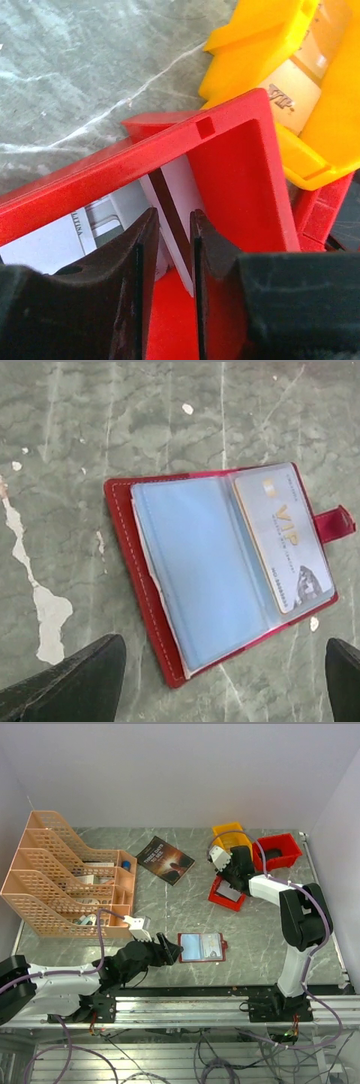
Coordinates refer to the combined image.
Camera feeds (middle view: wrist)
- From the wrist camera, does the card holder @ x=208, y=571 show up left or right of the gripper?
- left
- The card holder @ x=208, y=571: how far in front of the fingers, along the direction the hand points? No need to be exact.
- 3 in
